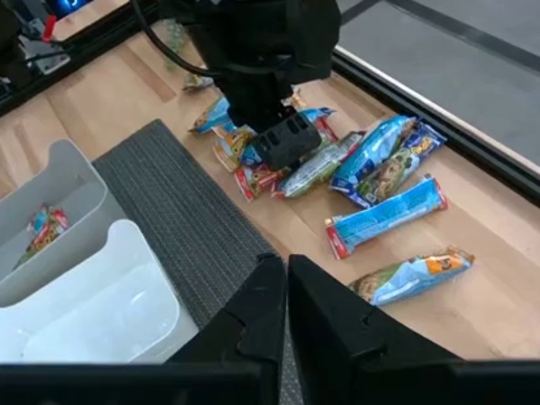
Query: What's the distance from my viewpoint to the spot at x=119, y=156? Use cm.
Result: 58.3 cm
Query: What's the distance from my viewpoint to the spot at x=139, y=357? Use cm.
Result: 34.0 cm
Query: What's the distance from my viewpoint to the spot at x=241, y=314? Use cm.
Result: 7.3 cm
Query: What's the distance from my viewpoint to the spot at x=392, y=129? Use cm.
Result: 48.9 cm
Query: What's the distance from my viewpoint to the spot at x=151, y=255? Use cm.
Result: 41.1 cm
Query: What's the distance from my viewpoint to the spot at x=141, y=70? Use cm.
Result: 68.1 cm
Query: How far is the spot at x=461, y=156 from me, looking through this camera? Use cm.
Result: 47.9 cm
